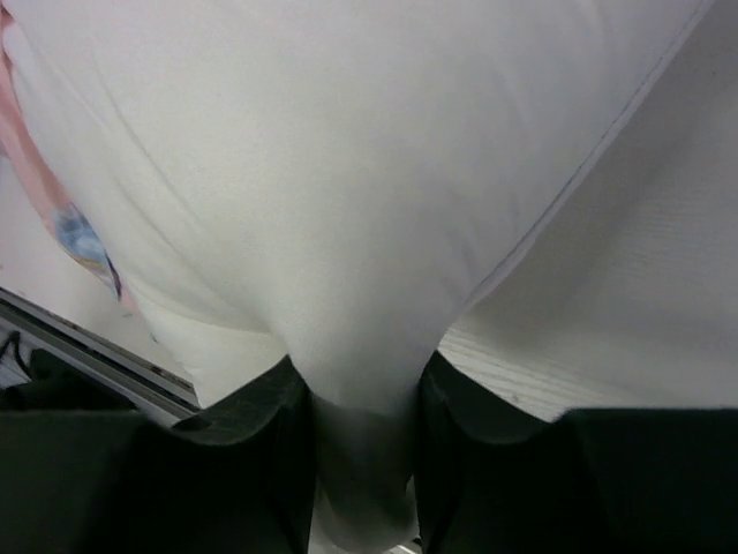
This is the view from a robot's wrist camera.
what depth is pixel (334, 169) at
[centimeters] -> 10.8
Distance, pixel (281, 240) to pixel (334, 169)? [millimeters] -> 21
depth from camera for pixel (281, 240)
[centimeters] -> 10.7
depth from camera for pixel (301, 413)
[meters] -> 0.089
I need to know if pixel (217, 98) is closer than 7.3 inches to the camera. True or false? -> True
